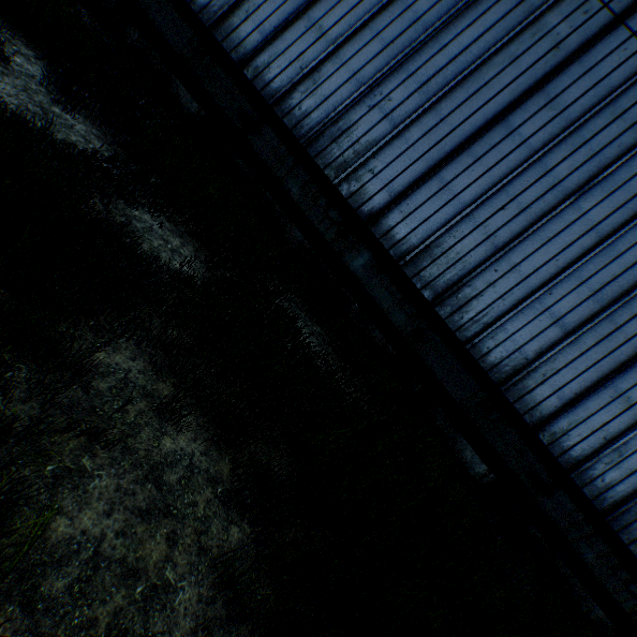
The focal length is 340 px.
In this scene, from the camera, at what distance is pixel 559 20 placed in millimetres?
8883

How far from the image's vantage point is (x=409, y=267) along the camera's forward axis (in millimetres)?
9482

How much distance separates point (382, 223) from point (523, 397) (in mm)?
6086

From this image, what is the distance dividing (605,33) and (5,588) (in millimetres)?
14455

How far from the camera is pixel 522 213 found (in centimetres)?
917

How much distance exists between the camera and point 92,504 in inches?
94.0

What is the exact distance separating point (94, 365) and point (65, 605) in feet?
5.17

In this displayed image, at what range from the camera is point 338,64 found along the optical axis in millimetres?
9407

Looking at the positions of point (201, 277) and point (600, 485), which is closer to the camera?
point (201, 277)

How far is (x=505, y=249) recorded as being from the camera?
9.14m

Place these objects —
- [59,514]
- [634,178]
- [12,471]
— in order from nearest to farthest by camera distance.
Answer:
1. [12,471]
2. [59,514]
3. [634,178]

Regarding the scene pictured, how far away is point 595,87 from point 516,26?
2623 mm

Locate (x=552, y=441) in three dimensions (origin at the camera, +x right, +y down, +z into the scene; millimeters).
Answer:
(6306, 3294, 9360)

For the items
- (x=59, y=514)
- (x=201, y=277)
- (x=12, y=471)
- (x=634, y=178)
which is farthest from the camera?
(x=634, y=178)

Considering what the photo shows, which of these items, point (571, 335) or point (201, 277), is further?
point (571, 335)

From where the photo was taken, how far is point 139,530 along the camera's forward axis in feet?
8.26

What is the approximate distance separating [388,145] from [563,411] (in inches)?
337

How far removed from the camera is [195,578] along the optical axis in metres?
2.62

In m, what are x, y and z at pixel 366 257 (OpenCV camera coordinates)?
(1.35, -1.72, 9.67)

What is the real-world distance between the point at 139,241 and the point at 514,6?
1133 centimetres

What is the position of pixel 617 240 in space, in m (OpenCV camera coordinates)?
(7.81, -2.04, 9.00)

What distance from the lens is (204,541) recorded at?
284 centimetres

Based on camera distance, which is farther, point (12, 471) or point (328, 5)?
point (328, 5)
